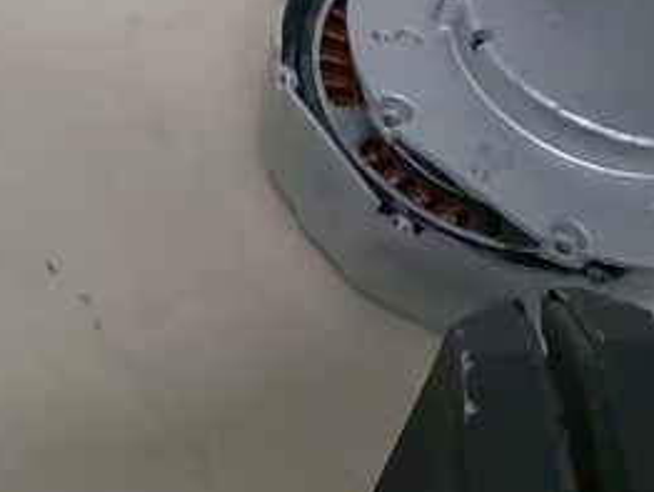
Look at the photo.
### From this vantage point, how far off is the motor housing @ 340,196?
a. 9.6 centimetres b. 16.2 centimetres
b.

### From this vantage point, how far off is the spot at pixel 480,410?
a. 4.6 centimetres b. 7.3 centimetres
b.

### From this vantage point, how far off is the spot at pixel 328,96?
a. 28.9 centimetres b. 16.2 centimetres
b.

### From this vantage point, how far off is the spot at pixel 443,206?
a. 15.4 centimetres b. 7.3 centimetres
a.

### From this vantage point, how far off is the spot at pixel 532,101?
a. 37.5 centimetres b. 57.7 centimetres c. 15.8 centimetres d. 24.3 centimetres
c.

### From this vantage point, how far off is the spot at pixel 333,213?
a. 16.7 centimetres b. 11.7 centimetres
a.

